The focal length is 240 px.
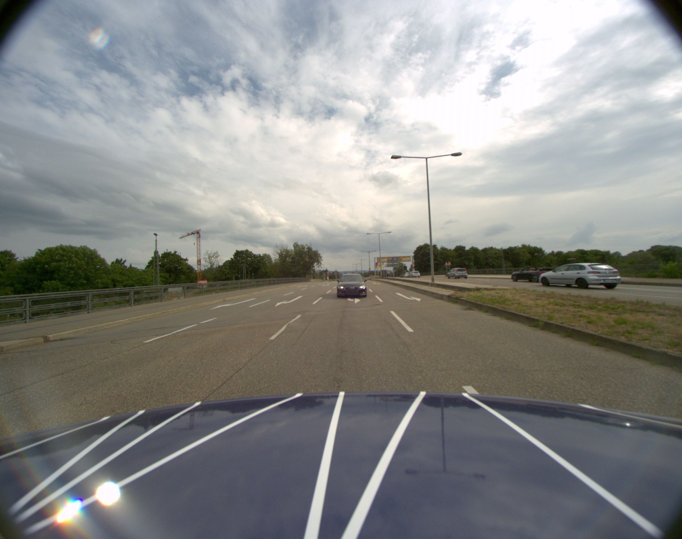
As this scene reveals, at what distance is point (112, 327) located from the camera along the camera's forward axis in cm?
841

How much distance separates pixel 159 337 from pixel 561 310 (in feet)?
39.6

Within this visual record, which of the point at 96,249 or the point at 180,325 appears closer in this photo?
the point at 180,325

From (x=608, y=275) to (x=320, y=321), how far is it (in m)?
14.6

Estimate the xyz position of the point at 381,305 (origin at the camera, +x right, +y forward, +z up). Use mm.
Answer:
(1933, 11904, -1663)

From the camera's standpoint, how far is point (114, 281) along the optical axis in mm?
55304

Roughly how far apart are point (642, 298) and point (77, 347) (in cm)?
2055

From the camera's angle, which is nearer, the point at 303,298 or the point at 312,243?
the point at 303,298

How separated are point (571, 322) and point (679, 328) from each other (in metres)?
1.62

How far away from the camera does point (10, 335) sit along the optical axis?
7.45 m

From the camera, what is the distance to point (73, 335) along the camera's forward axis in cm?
728

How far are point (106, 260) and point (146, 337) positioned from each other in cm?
7444

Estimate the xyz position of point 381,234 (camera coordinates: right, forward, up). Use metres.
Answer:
(8.89, 54.40, 8.66)

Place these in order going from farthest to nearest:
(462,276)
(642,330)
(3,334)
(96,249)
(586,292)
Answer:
(96,249), (462,276), (586,292), (3,334), (642,330)

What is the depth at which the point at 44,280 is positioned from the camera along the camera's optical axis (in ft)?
172

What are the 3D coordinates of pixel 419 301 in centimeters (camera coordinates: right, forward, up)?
(419, 1311, -161)

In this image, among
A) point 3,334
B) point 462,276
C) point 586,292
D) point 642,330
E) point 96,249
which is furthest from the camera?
point 96,249

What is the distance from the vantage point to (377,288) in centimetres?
2397

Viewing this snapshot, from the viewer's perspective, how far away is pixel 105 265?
2255 inches

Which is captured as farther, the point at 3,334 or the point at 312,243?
the point at 312,243

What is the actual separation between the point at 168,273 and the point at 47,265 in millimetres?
23617

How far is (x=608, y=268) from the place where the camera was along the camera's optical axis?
40.5 ft

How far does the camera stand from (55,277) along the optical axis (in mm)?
52731
